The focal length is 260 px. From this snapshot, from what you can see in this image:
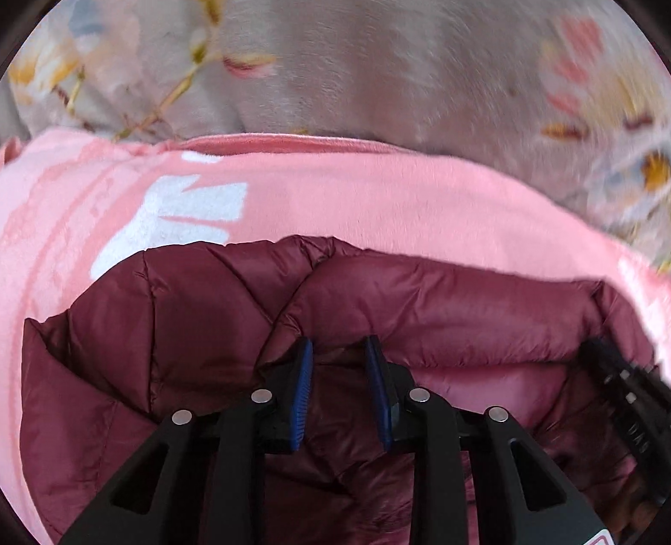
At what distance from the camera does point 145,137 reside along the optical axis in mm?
201

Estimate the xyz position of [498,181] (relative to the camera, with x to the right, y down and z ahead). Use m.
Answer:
(0.149, -0.084, 0.197)

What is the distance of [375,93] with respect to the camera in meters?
0.155

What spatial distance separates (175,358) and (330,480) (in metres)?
0.079

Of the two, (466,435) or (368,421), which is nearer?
(466,435)

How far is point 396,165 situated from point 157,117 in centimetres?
23.1

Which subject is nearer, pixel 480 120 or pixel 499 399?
pixel 499 399

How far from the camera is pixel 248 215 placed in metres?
0.154

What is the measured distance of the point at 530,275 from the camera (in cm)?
14.9

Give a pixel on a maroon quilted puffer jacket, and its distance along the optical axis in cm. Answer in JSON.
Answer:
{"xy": [186, 319], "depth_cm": 9.6}

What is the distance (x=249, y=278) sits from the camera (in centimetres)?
11.1

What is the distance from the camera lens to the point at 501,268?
0.488 feet

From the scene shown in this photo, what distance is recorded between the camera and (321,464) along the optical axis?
0.082m

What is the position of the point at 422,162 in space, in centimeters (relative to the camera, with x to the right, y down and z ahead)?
(7.2, -9.2, 19.7)

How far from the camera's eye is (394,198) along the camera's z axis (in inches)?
6.72

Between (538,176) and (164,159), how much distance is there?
0.357 m

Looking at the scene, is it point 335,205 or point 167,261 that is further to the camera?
point 335,205

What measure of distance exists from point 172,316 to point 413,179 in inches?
7.01
